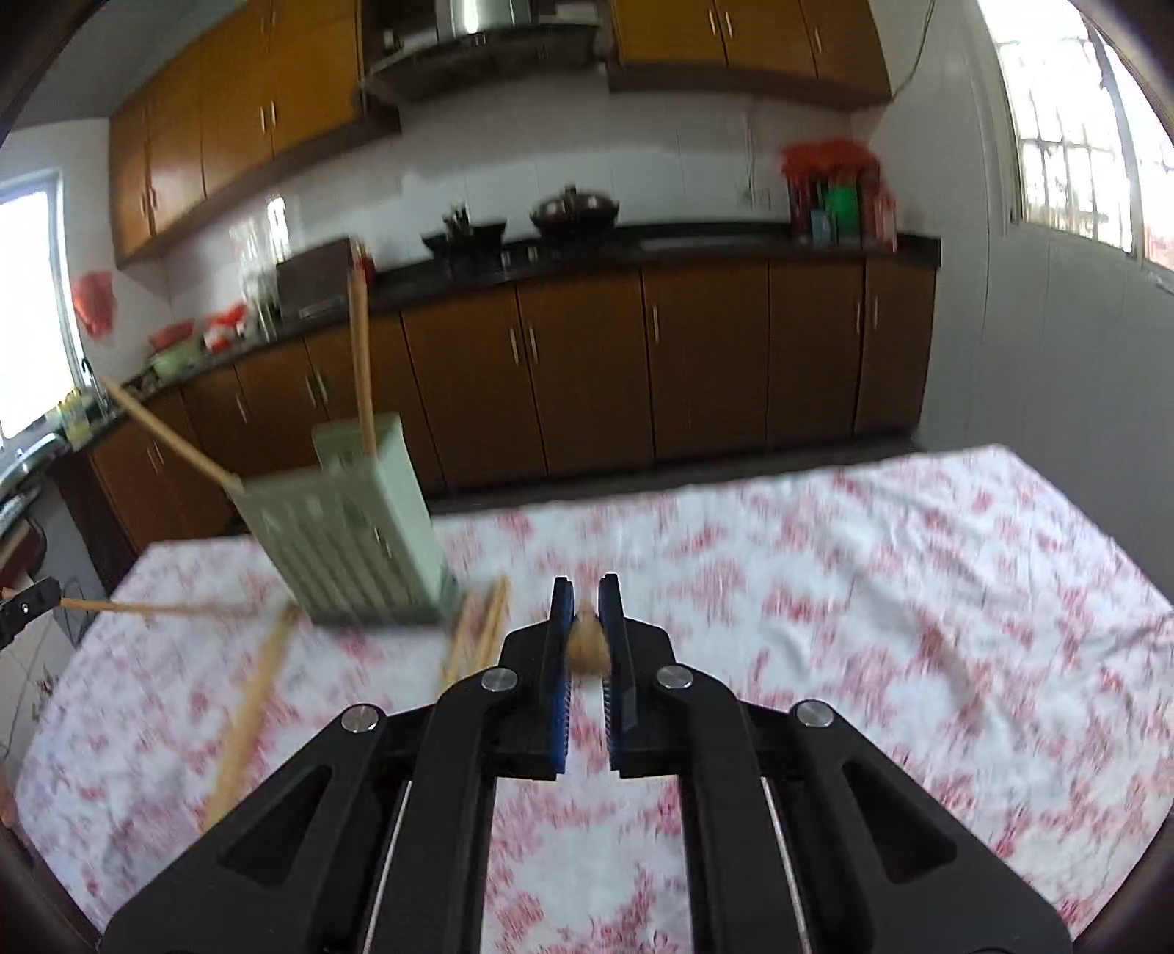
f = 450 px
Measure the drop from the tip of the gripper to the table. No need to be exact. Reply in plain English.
The tool tip's height over the table is 14 centimeters.

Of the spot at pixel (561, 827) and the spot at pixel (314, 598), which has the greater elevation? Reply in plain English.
The one that's higher is the spot at pixel (314, 598).

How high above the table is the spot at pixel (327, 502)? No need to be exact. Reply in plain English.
The spot at pixel (327, 502) is 12 centimeters above the table.

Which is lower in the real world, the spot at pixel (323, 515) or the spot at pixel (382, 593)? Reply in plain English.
Of the spot at pixel (323, 515) and the spot at pixel (382, 593), the spot at pixel (382, 593) is lower.

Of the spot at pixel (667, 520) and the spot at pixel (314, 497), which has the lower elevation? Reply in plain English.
The one that's lower is the spot at pixel (667, 520).

